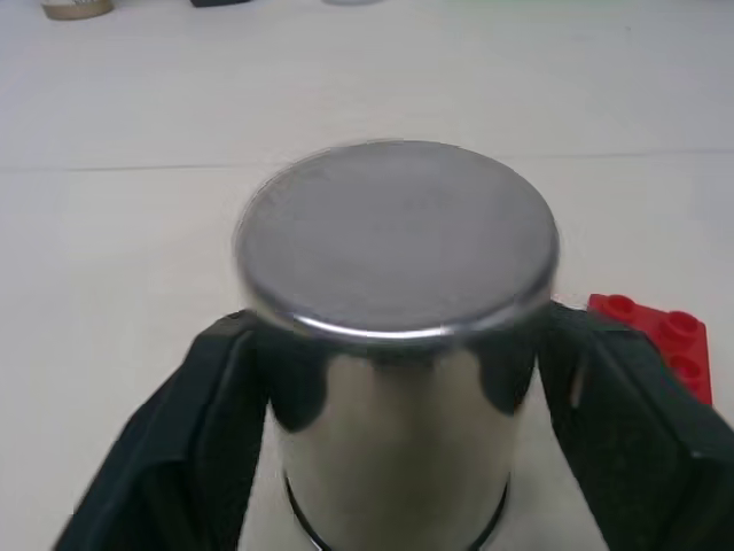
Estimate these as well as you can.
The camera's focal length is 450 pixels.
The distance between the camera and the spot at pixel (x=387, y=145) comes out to 0.094 m.
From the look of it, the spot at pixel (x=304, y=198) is 0.082 m from the camera.
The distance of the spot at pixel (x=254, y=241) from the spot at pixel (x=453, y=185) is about 0.038 m.
